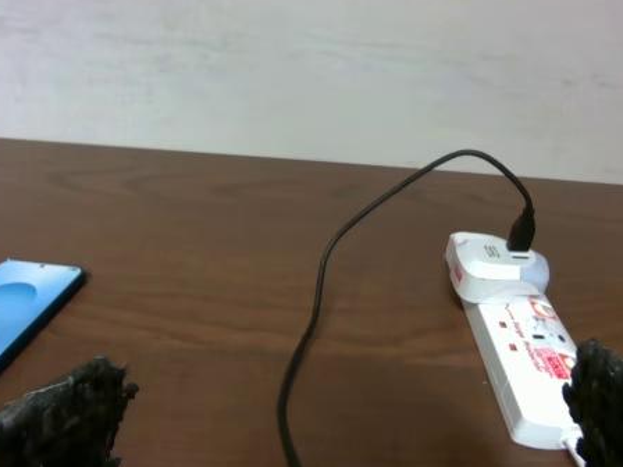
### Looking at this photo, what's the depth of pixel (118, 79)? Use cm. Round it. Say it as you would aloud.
Fifty-seven centimetres.

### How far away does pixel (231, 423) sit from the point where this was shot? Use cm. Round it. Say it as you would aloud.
Twenty-seven centimetres.

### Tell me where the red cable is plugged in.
The cable is black, not red, and it is plugged into the white adapter on the power strip at the right.

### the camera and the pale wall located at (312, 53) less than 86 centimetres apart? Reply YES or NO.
YES.

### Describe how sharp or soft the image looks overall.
The image is slightly soft, with fine details such as small print looking a bit blurry.

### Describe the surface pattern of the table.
The table has a brown wood-grain pattern with faint darker streaks.

